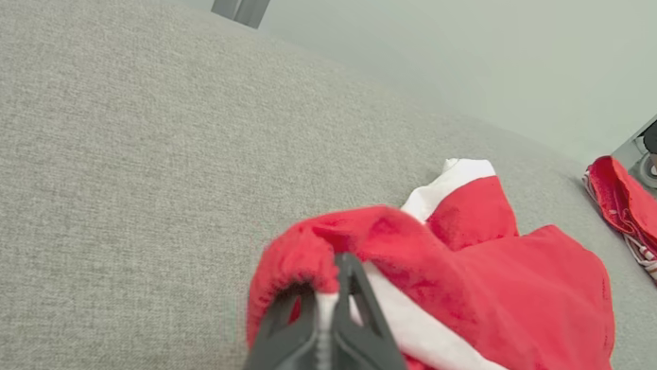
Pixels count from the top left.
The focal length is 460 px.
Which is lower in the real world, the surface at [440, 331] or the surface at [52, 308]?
the surface at [52, 308]
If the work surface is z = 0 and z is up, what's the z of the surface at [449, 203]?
2.4 cm
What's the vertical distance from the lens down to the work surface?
17.9 cm
